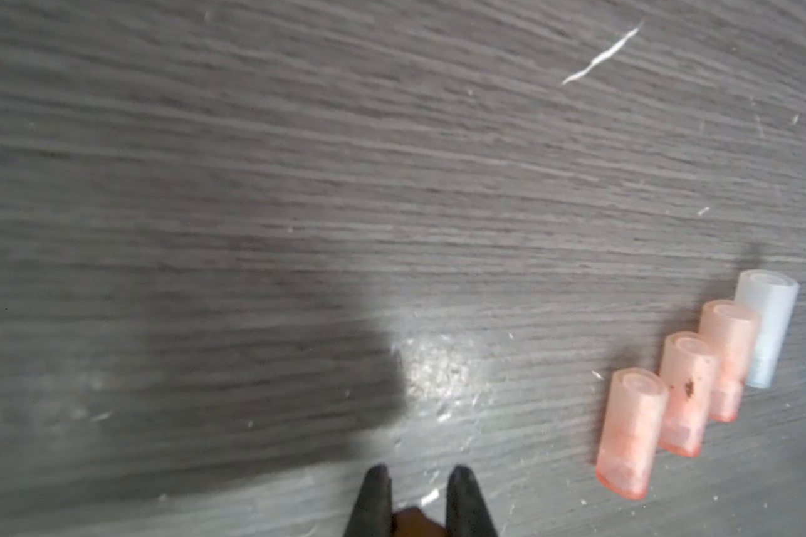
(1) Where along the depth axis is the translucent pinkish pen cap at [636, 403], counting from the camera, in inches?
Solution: 5.0
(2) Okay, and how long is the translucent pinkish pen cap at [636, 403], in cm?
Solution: 3.8
